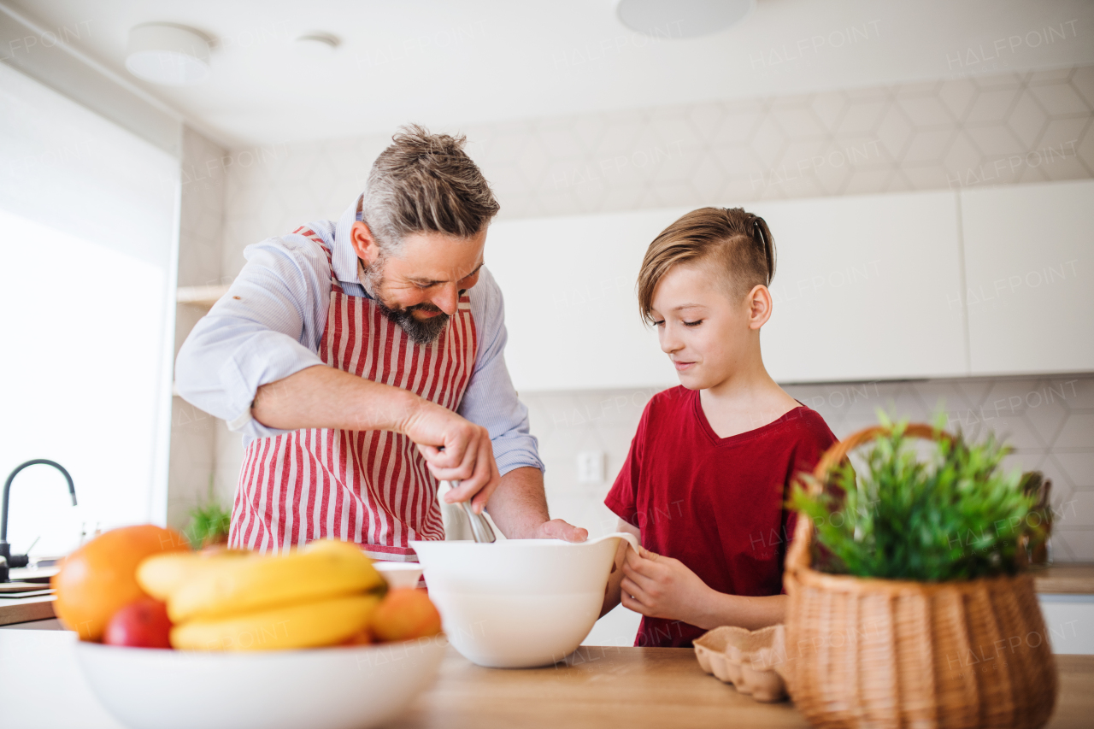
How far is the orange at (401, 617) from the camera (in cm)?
52.8
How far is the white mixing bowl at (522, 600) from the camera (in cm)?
71.8
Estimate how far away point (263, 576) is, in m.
0.491
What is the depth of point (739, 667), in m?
0.674
